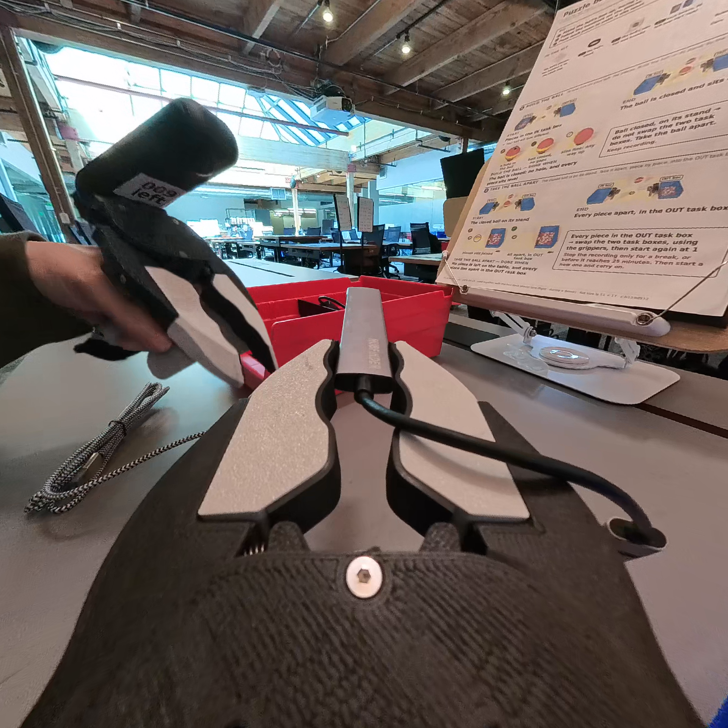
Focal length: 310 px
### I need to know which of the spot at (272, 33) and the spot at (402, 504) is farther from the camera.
spot at (272, 33)

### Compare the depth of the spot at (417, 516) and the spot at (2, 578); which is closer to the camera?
spot at (417, 516)

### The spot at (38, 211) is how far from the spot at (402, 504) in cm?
757.2

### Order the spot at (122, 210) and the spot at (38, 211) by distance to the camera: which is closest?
spot at (122, 210)

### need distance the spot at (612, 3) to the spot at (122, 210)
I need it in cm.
62.9

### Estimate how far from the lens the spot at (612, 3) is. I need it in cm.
39.2

